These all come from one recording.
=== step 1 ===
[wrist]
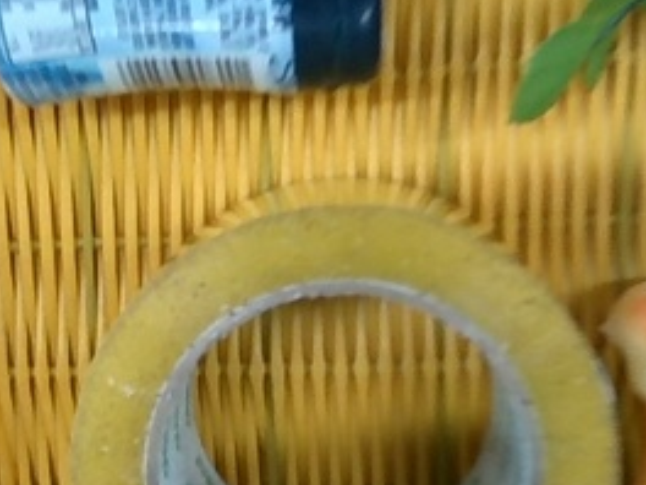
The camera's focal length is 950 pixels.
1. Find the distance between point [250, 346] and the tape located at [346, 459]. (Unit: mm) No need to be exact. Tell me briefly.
Roughly 39 mm in a straight line.
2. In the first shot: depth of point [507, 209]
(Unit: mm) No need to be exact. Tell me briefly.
Close to 234 mm.
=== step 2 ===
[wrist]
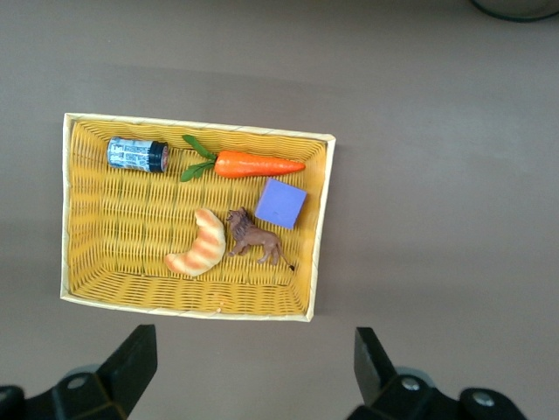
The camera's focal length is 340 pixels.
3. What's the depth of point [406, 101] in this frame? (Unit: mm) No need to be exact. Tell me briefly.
565 mm, roughly.
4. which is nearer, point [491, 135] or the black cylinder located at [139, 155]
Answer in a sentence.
I'd say the black cylinder located at [139, 155].
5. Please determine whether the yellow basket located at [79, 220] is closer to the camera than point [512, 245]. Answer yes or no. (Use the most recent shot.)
yes
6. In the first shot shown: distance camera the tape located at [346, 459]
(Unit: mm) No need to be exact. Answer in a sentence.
It's about 251 mm away.
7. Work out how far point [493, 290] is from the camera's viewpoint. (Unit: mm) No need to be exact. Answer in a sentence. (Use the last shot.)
It's 615 mm away.
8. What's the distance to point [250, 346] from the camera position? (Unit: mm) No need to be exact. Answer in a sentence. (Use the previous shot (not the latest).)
The camera is 246 mm from point [250, 346].
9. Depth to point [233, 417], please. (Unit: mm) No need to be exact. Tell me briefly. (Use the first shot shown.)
Roughly 249 mm from the viewpoint.
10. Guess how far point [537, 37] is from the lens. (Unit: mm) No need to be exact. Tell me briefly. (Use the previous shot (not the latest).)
226 mm from the camera.
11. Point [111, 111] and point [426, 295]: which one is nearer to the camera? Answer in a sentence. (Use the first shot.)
It's point [426, 295].
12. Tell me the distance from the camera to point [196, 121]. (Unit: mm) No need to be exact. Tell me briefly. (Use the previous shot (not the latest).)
Close to 234 mm.
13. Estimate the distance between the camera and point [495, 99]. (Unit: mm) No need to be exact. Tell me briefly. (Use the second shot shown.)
Estimated at 573 mm.
